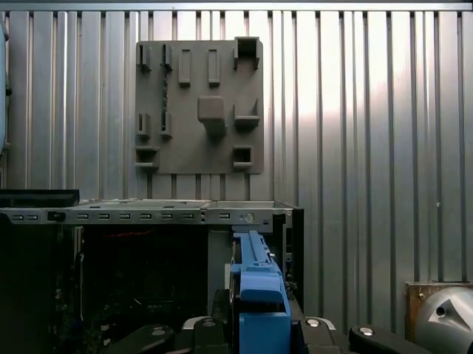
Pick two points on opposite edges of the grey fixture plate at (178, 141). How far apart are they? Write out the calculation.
Actual span ≈ 21.2 cm
Edges: (199, 40), (199, 172)
Span in the image = 172 - 40 = 132 px
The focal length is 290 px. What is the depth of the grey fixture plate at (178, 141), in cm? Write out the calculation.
Depth = focal length · actual span / span in the image = 290 · 21.2 / 132 = 46.6 cm
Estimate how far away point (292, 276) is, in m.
0.31
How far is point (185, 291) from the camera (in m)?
0.45
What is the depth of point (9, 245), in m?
0.35
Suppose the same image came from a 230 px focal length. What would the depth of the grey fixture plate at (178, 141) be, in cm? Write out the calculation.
Depth = focal length · actual span / span in the image = 230 · 21.2 / 132 = 36.9 cm
